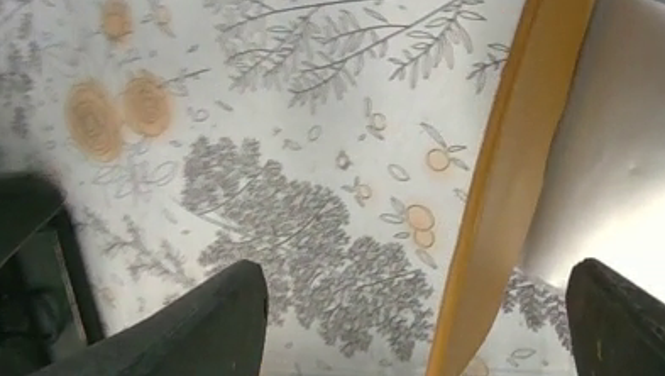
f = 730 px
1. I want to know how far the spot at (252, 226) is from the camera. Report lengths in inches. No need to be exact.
12 inches
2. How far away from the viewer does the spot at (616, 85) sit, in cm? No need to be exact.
19 centimeters
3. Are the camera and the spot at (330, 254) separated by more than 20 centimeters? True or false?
true
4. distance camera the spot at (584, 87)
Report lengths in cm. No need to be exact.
20 centimeters
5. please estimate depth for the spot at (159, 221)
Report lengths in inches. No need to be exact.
14 inches
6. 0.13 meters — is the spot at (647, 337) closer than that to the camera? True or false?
true
